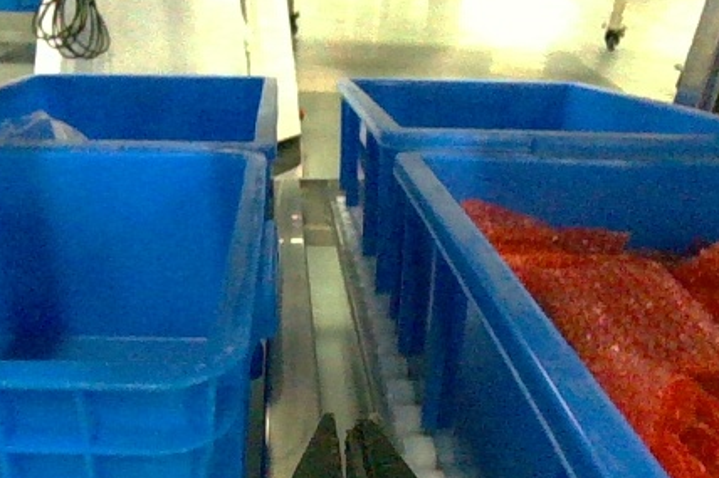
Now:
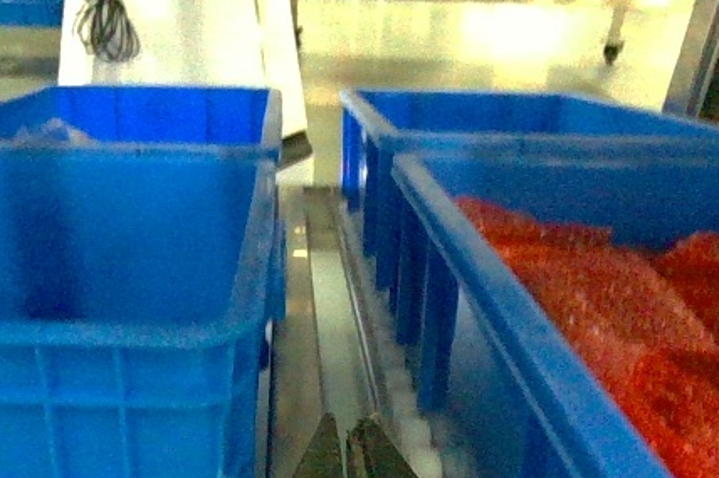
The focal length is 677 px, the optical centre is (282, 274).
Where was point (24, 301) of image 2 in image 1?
[3, 306]
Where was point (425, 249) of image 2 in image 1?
[430, 253]
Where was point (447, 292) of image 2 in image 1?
[454, 301]
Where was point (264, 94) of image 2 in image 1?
[259, 84]
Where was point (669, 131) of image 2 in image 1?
[684, 127]
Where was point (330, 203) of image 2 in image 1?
[327, 196]
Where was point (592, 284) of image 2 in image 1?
[609, 295]
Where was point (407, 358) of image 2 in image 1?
[410, 368]
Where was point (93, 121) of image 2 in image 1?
[79, 113]
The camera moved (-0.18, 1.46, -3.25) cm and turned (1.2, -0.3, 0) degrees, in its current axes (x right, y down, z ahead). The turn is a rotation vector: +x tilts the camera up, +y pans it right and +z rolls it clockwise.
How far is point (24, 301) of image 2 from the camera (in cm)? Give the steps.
In image 1: (3, 306)
Lens distortion: small
With the camera's turn undone = (3, 306) rotated by (-1.2, 0.3, 0) degrees = (7, 320)
Shift in y = 320 - 301 = 19 px
Pixels from centre = 320 - 274 = 46 px
Depth = (focal length * move down - pixels from centre * move ahead) / shift = (677 * 1.46 - 46 * (-3.25)) / 19 = (988.42 - (-149.5)) / 19 = 1137.92 / 19 = 59.9 cm
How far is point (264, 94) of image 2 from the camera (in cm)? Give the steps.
In image 1: (259, 84)
Lens distortion: small
With the camera's turn undone = (259, 84) rotated by (-1.2, 0.3, 0) degrees = (263, 99)
Shift in y = 99 - 94 = 5 px, too small to triangulate
Depth: about 99.2 cm
